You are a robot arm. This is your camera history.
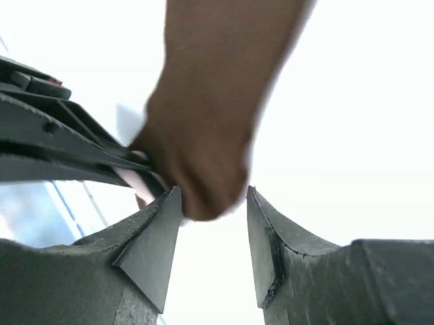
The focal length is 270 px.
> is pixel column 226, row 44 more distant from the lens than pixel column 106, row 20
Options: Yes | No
No
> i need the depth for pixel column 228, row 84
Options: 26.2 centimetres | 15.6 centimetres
15.6 centimetres
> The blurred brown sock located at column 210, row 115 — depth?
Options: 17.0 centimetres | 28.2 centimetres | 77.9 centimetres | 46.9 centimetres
17.0 centimetres
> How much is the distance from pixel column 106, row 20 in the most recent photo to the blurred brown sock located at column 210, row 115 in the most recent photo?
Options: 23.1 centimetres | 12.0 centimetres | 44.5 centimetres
12.0 centimetres
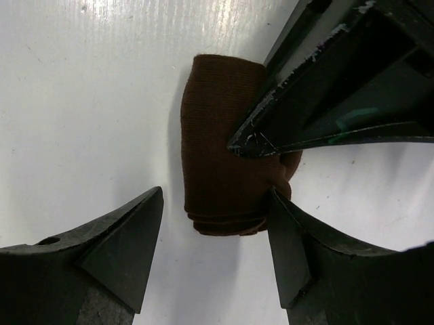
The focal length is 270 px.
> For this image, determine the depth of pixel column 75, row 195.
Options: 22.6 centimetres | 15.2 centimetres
15.2 centimetres
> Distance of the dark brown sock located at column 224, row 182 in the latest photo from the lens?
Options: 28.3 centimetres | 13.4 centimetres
13.4 centimetres
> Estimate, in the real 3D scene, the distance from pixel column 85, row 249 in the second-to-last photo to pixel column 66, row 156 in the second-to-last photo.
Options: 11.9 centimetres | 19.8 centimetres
11.9 centimetres
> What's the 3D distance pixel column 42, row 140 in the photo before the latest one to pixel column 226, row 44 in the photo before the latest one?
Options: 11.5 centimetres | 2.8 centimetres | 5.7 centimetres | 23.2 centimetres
11.5 centimetres
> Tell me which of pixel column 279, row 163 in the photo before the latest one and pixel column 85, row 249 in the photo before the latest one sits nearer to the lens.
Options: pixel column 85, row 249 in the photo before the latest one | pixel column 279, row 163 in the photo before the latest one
pixel column 85, row 249 in the photo before the latest one
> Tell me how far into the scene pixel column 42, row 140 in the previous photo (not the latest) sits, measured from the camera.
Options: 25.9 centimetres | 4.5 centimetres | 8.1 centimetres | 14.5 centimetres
14.5 centimetres
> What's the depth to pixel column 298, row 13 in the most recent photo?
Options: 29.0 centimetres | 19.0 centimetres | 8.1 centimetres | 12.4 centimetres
12.4 centimetres
